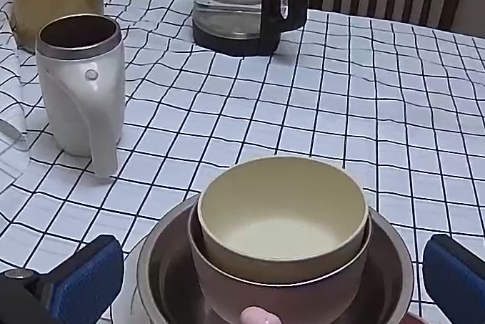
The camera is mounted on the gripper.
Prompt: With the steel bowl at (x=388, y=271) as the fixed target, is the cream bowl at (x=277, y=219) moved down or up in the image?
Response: down

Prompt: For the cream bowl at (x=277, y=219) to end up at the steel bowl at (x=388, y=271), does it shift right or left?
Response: right

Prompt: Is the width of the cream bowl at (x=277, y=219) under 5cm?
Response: No

